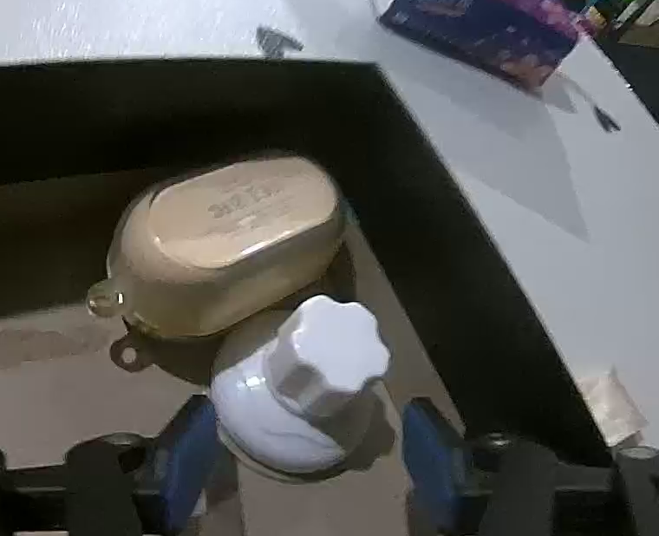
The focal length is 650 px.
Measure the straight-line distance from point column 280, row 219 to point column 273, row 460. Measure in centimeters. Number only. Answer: 6.6
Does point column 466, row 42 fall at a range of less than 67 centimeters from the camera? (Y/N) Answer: Y
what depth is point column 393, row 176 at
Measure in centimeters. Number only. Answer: 19.1
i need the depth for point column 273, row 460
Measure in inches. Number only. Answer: 6.8
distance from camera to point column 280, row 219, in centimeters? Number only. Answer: 17.5
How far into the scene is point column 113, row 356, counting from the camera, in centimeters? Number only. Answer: 17.3
